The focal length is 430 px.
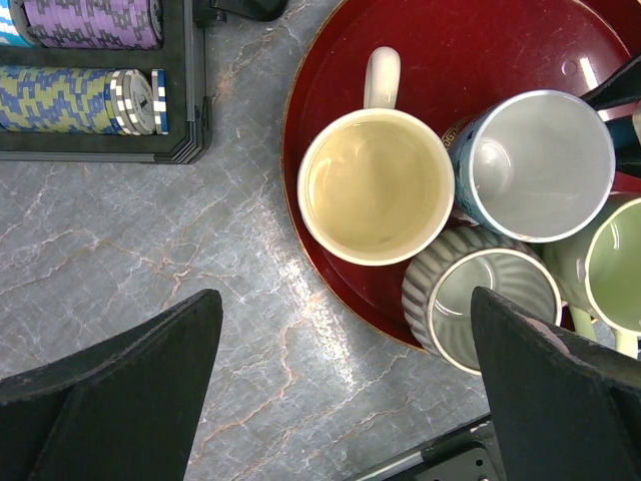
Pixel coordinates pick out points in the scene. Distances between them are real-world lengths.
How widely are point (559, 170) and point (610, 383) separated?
22.2cm

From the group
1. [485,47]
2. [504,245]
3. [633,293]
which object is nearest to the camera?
[504,245]

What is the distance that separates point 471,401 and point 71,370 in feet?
1.13

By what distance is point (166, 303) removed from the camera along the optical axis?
350 mm

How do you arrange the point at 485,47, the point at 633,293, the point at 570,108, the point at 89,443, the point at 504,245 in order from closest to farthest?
1. the point at 89,443
2. the point at 570,108
3. the point at 504,245
4. the point at 633,293
5. the point at 485,47

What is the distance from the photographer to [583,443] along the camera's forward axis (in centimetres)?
7.5

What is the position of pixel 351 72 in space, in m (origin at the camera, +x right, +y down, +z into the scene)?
(0.023, -0.124, 0.319)

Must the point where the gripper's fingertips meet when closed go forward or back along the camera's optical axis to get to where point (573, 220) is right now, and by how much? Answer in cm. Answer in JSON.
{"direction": "forward", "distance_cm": 8.5}

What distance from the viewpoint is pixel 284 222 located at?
34.0 centimetres

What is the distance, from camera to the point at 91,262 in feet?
1.14

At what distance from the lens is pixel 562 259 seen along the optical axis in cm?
27.7

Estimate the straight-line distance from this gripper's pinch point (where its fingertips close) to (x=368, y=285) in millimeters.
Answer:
196

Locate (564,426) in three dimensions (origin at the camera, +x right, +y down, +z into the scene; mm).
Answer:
(48, 37, 81)

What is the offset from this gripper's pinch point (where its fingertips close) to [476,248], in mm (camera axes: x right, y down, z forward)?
(88, -14, 111)

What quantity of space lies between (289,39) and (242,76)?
1.74 inches

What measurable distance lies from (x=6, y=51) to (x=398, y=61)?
9.35 inches

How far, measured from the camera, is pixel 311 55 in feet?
0.98

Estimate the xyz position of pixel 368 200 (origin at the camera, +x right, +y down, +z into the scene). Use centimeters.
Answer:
(3.4, -2.8, 30.8)

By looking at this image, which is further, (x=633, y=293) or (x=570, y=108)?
(x=633, y=293)

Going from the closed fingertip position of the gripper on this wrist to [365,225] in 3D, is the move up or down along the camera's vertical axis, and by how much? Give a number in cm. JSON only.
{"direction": "up", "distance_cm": 2.9}

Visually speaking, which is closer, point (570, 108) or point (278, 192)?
point (570, 108)

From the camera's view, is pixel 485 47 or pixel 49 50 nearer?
pixel 49 50

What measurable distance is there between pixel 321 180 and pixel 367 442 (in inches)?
8.85

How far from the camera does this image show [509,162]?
308 mm

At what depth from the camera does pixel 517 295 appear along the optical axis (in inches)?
11.21

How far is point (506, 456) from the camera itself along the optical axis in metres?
0.11

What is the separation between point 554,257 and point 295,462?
266 millimetres
